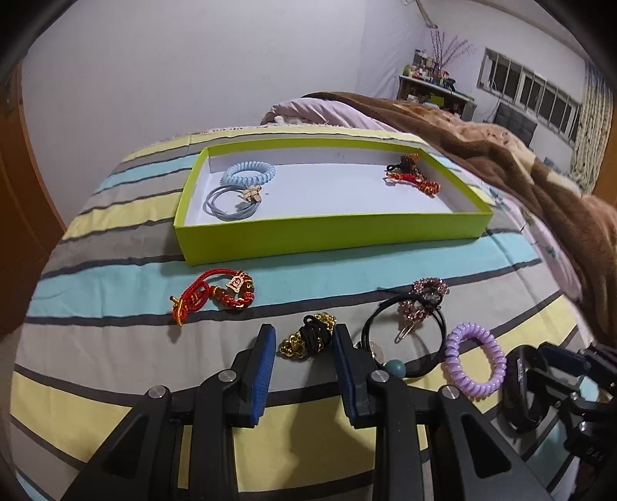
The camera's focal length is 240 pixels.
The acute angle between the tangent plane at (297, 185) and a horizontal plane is 1°.
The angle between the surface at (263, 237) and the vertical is 3°.
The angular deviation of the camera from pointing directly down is 44°.
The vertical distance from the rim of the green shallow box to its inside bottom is 1.3in.
